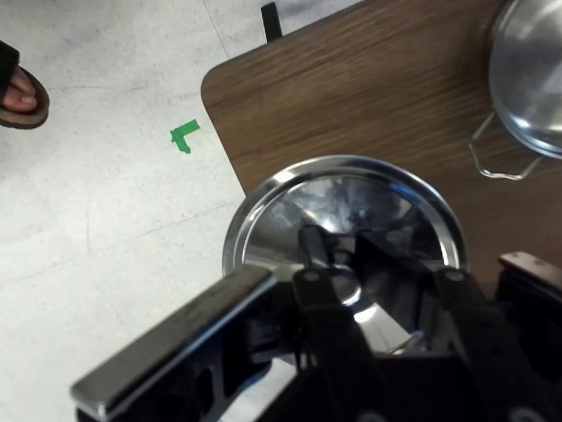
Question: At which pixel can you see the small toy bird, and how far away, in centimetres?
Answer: Small toy bird not found

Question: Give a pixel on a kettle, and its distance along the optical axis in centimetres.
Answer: No kettle visible

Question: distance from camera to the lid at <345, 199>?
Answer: 17.8 cm

